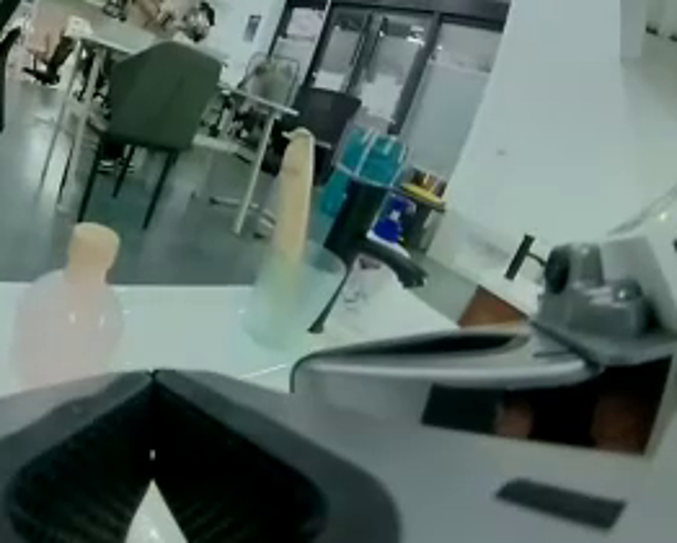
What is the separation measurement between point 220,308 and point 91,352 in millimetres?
175

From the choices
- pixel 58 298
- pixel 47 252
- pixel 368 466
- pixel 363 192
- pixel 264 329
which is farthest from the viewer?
pixel 47 252

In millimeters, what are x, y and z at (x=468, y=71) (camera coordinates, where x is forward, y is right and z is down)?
(4270, 1582, -2083)

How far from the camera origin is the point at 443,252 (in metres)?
4.24

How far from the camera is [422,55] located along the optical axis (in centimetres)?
444.9

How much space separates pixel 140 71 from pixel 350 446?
131.3cm

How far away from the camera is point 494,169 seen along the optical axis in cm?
387.6

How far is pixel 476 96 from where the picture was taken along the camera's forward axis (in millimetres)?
4272

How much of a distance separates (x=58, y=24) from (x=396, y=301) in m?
5.27

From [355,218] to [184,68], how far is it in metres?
1.09

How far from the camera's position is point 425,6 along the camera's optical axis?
167.78 inches

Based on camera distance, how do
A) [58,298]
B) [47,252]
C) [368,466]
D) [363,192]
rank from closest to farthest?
[368,466] → [58,298] → [363,192] → [47,252]

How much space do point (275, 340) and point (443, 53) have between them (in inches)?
193.14

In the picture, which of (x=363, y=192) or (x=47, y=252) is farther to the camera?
(x=47, y=252)

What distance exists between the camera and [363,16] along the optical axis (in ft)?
15.70

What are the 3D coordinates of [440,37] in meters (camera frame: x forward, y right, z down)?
(4.353, 1.378, -2.580)

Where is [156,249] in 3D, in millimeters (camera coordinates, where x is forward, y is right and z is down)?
(1468, -715, -70)

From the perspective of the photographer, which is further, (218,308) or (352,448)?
(218,308)

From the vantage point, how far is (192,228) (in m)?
1.86

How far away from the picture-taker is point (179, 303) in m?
0.35

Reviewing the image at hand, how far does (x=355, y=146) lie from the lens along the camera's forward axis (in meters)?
3.63

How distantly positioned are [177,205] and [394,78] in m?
3.72
